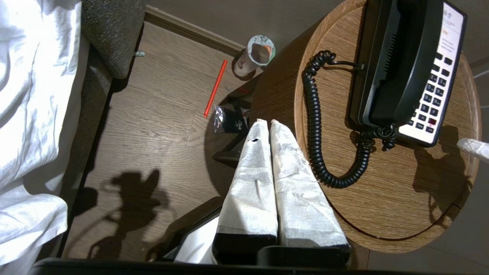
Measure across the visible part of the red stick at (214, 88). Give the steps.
Real span ≈ 23.7 cm
Opposite edges: (204, 117), (226, 59)
Span in pixels = sqrt((226 - 204)^2 + (117 - 59)^2) = 62 px
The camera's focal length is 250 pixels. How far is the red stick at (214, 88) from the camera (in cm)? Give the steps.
Depth = focal length * real span / span in pixels = 250 * 23.7 / 62 = 95.6 cm
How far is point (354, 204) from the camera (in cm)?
35.5
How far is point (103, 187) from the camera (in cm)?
77.8
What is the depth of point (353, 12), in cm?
36.4
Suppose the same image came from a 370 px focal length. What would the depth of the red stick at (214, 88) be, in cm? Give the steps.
Depth = focal length * real span / span in pixels = 370 * 23.7 / 62 = 141.4 cm
